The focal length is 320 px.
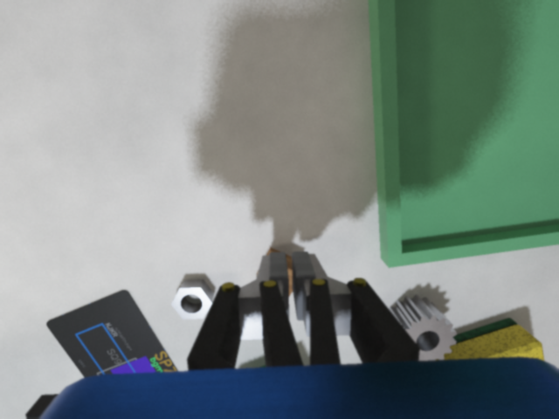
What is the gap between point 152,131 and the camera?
16.3 cm

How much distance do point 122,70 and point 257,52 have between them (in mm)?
65

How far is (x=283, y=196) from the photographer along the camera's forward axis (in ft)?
0.575

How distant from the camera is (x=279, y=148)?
0.552 feet

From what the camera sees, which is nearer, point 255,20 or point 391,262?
point 255,20

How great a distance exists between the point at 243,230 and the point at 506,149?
5.78 inches

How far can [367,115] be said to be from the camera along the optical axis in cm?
16.6

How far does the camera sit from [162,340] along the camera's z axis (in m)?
0.196

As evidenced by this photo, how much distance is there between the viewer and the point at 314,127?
0.545 feet

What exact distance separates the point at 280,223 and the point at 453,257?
9.6 centimetres

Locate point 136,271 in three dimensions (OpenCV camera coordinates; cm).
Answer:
(-8.1, 3.6, 18.3)

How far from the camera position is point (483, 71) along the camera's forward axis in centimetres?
15.9

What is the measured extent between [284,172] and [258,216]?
2.8 cm

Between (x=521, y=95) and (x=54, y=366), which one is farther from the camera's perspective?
(x=54, y=366)

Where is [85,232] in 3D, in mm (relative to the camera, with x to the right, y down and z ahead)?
(-106, 13, 176)

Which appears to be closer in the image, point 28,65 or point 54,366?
point 28,65

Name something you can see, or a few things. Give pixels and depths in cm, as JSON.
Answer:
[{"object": "card", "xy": [110, 338], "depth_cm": 19.3}, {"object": "nut", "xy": [191, 307], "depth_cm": 18.6}, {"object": "gear", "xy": [422, 320], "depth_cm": 17.5}]

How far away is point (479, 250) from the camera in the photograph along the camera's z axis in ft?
0.573
